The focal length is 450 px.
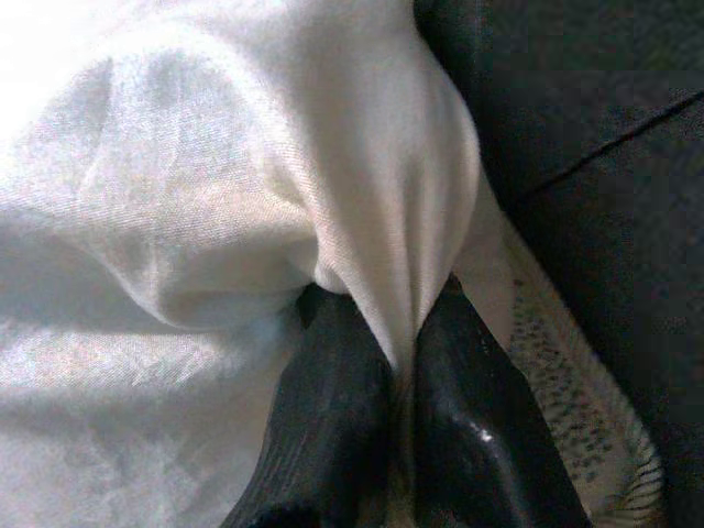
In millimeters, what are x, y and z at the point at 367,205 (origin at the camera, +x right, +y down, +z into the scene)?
(2, -8, 68)

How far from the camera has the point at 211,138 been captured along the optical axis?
0.069 meters

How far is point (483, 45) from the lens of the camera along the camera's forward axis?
33.7 cm

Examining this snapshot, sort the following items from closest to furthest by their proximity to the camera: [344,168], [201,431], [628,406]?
[344,168]
[201,431]
[628,406]

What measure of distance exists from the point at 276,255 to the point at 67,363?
50 millimetres

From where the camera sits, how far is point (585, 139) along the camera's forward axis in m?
0.238

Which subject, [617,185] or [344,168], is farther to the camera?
[617,185]

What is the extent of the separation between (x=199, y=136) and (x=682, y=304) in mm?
210

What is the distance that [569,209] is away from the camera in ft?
0.842

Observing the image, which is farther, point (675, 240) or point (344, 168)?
point (675, 240)

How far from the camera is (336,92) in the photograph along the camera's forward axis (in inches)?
2.78

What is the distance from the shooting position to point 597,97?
0.226 meters

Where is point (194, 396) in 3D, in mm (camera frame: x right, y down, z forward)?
(-30, 27, 87)

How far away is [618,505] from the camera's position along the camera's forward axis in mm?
197

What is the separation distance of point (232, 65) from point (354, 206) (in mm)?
28

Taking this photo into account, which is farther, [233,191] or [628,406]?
[628,406]

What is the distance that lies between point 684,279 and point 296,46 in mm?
196

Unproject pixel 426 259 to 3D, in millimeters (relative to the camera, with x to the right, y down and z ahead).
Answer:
(11, 0, 68)

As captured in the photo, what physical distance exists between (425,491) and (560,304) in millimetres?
234

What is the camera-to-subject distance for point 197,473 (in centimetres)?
9.5

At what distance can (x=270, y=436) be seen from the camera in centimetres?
6.1

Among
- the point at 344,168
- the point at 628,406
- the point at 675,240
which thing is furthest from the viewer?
the point at 628,406
